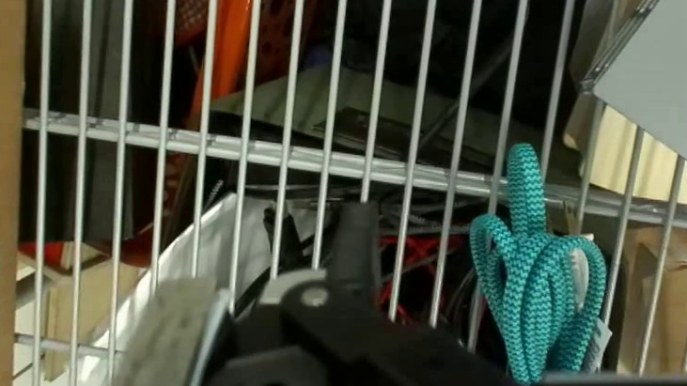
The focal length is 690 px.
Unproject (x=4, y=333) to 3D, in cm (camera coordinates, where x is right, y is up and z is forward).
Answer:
(-16.2, -6.8, 36.7)

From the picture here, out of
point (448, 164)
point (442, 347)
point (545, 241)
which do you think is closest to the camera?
point (442, 347)

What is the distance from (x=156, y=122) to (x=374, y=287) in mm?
309

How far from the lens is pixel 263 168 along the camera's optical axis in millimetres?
404

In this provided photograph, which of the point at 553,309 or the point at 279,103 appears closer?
the point at 553,309

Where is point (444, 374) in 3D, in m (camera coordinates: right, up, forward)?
(0.013, -0.024, 0.091)

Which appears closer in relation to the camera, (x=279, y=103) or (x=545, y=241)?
(x=545, y=241)

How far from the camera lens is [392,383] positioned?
0.299ft

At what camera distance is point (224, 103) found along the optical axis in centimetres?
42.6

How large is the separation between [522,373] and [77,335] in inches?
9.58

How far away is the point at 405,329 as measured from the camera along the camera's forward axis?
0.338 ft

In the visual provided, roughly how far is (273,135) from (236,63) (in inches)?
2.97

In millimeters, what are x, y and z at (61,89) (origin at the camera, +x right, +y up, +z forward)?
(-138, 52, 364)

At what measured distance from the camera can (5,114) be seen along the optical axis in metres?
0.336

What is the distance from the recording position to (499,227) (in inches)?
10.86

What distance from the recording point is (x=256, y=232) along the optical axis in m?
0.420

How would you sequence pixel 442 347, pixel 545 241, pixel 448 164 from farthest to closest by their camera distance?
pixel 448 164 > pixel 545 241 > pixel 442 347

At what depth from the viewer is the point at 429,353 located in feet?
0.311

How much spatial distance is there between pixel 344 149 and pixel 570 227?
0.128m

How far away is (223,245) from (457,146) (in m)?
0.178

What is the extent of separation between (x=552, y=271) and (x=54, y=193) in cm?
25.1

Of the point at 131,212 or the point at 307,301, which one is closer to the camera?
the point at 307,301

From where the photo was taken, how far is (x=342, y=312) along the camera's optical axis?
11.6cm
